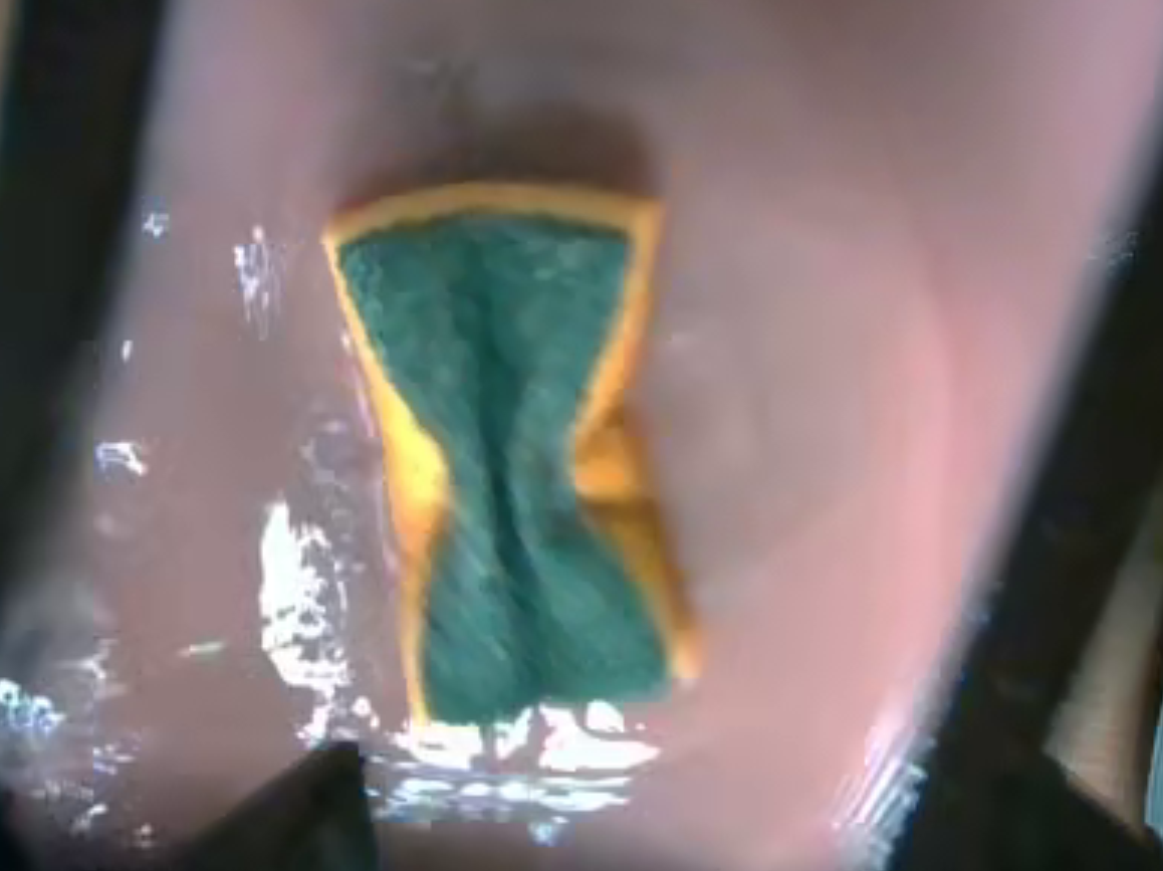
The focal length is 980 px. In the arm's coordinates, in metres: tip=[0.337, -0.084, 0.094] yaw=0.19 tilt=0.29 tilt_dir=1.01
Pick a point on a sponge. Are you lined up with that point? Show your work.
Sponge: at (510, 450)
Spot straight below the gripper: (590, 546)
Gap right in the picture ≈ -0.012 m
Gap up in the picture ≈ 0.018 m
Picture right, in the arm's axes = (cos(yaw), sin(yaw)) = (cos(0.19), sin(0.19)) = (0.982, 0.189)
Picture up, in the arm's axes = (-sin(yaw), cos(yaw)) = (-0.189, 0.982)
Move = gap right × picture right + gap up × picture up = -0.012 × (0.982, 0.189) + 0.018 × (-0.189, 0.982) = (-0.015, 0.015) m
Goal = tip + move = (0.337, -0.084) + (-0.015, 0.015) = (0.322, -0.069) m
Distance to move = √((-0.015)² + 0.015²) = 0.021 m
Lined up (within 0.02 m)? 0.021 ≥ 0.02, so no
